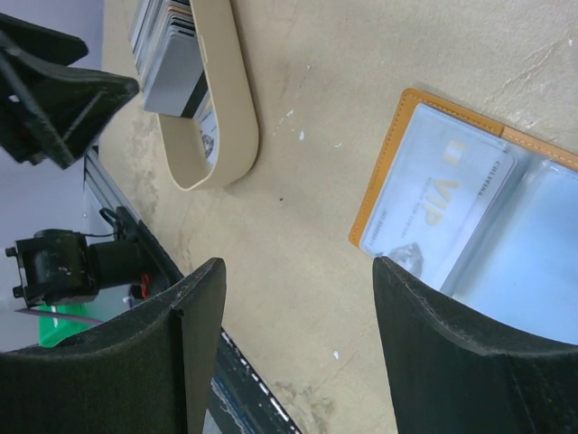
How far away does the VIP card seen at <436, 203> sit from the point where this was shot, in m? The camera is 0.203 meters from the VIP card seen at <436, 203>.
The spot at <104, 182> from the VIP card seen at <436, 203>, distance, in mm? Just about 607 millimeters.
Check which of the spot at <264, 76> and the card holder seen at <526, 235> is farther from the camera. The spot at <264, 76> is farther.
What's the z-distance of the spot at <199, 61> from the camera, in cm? Maybe 33.5 centimeters.
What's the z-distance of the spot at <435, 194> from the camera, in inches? Looks like 8.0 inches.
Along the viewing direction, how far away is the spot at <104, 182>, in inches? Maybe 26.3 inches.
